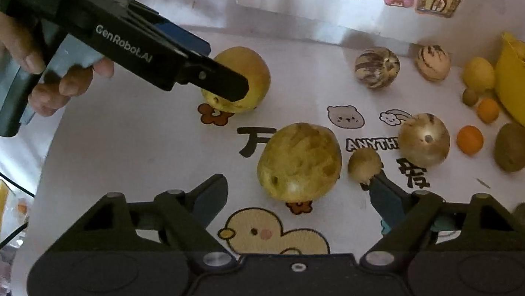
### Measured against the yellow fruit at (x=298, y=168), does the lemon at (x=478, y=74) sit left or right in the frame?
right

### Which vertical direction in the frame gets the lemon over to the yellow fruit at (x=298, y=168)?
down

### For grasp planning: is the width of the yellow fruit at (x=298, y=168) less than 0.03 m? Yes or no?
no

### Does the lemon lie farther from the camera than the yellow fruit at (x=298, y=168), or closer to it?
farther

